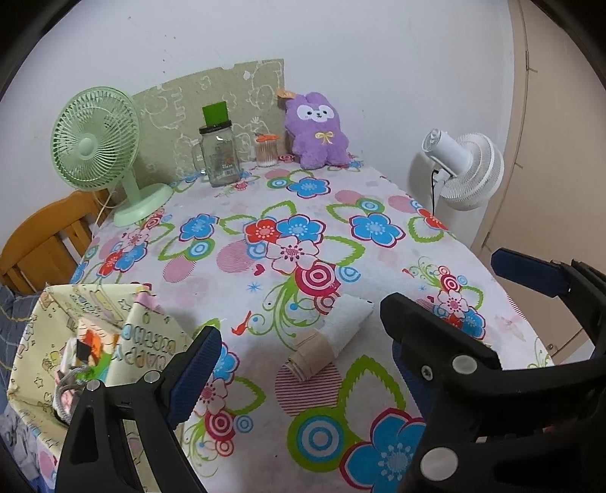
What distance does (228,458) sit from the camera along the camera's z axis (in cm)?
13.4

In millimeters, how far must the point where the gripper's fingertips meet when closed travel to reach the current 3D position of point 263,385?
96

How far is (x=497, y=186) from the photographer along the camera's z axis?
19.20 inches

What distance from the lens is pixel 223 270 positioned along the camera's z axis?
0.29 meters

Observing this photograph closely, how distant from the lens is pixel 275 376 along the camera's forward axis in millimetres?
190

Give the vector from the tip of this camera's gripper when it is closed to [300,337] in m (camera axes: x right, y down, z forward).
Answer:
(-0.004, 0.035, 0.088)

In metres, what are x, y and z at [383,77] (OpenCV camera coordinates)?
(0.235, -0.565, 0.502)

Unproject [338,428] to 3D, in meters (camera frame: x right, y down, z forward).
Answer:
(0.027, 0.132, 0.153)

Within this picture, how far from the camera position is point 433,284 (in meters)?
0.25

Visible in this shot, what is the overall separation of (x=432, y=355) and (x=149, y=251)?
1.349 ft

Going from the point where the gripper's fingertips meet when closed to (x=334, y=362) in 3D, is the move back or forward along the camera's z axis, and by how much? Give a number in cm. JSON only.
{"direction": "forward", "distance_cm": 6.7}

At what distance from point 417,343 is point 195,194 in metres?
0.53

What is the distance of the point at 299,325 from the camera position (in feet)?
0.75

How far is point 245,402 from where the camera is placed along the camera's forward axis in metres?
0.17

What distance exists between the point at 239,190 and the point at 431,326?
46.2cm

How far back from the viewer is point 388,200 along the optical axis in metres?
0.40

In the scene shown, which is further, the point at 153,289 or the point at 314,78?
the point at 314,78

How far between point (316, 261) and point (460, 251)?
217mm

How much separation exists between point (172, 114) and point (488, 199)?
92.1cm

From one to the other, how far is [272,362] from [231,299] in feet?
0.30

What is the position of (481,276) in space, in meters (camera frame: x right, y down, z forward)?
(0.243, 0.015, 0.254)

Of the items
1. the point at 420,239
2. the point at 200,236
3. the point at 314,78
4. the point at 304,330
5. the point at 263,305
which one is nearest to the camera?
the point at 304,330

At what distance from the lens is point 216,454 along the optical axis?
0.14 metres

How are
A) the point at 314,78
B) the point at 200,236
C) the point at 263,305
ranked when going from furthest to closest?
the point at 314,78 > the point at 200,236 > the point at 263,305

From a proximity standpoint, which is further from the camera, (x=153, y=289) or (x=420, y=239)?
(x=420, y=239)

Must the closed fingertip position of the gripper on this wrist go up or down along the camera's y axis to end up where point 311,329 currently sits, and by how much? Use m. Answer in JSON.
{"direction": "down", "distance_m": 0.029}

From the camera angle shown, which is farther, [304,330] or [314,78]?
[314,78]
